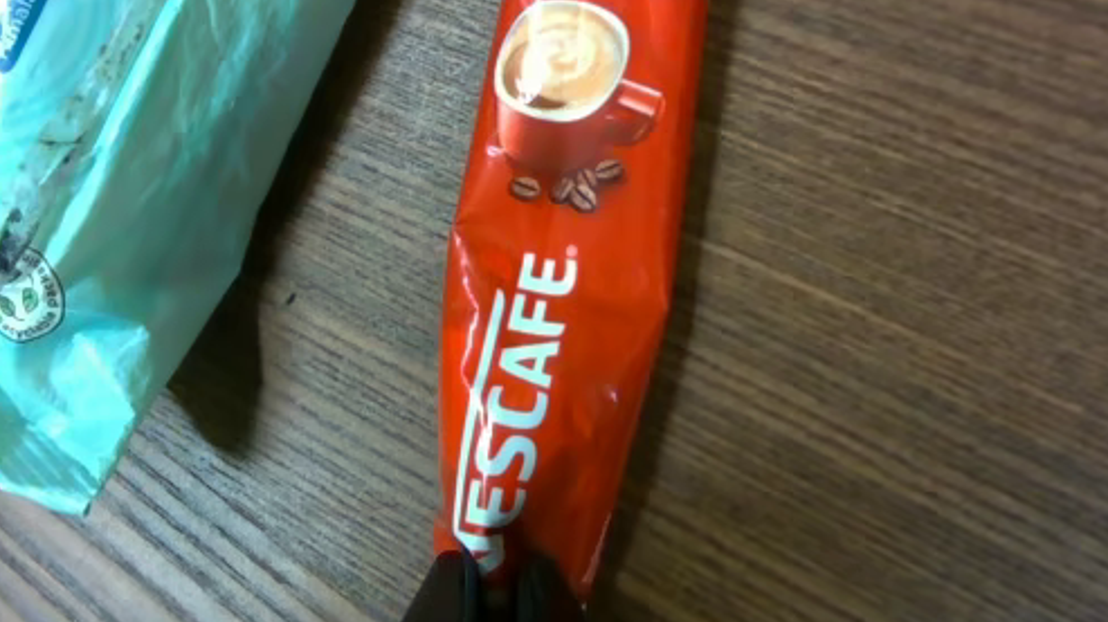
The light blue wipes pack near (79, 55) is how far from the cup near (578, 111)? 6.9 centimetres
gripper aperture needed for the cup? 1.9 centimetres
